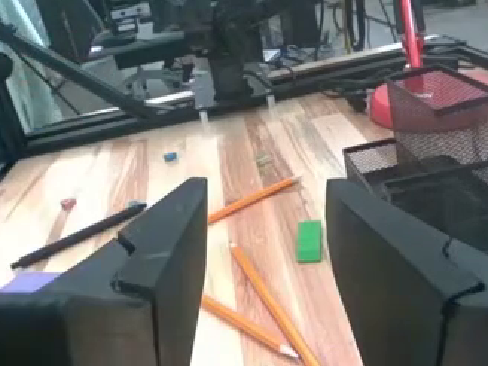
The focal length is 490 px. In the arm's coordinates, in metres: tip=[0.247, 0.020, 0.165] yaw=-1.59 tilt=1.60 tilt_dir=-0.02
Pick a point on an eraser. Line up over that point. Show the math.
Eraser: at (308, 240)
Spot straight below the gripper: below the picture
Gap right in the picture ≈ 0.027 m
Gap up in the picture ≈ 0.255 m
Picture right, in the arm's axes = (cos(yaw), sin(yaw)) = (cos(-1.59), sin(-1.59)) = (-0.019, -1.000)
Picture up, in the arm's axes = (-sin(yaw), cos(yaw)) = (1.000, -0.019)
Move = gap right × picture right + gap up × picture up = 0.027 × (-0.019, -1.000) + 0.255 × (1.000, -0.019) = (0.254, -0.032) m
Target = tip + move = (0.247, 0.020) + (0.254, -0.032) = (0.501, -0.012) m
Length of the move = √(0.254² + (-0.032)²) = 0.256 m
Lined up to begin with (within 0.02 m)? 0.256 ≥ 0.02, so no
